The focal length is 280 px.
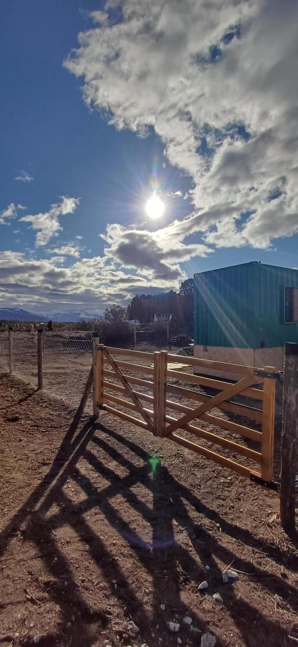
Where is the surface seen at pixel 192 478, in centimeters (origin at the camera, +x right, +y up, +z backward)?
(55, -197, -350)

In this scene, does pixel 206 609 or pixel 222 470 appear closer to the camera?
pixel 206 609

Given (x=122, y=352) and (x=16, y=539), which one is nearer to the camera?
(x=16, y=539)

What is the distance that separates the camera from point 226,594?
1979 millimetres

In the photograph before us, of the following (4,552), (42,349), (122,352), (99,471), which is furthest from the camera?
(42,349)

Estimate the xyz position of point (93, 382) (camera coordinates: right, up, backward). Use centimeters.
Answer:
(-121, -128, -594)

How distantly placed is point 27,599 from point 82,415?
3.75 meters

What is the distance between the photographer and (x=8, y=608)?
72.1 inches

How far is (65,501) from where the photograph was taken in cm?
298

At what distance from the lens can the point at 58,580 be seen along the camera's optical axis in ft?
6.67

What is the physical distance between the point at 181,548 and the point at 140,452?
180cm

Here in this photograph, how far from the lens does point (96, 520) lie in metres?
2.70

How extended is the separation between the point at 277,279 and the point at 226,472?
755 centimetres

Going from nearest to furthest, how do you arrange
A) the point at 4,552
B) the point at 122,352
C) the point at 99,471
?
the point at 4,552, the point at 99,471, the point at 122,352

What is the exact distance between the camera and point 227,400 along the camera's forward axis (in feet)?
13.2

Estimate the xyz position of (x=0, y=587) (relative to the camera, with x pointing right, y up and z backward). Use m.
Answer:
(-1.06, -1.89, -1.97)

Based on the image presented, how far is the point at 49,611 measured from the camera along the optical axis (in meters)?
1.81

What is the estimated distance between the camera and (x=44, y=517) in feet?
8.85

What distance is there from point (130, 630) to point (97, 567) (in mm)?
534

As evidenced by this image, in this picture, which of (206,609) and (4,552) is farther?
(4,552)

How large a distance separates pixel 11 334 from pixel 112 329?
14115mm

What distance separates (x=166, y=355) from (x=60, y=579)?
262 cm

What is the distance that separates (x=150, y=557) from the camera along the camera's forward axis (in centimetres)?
229
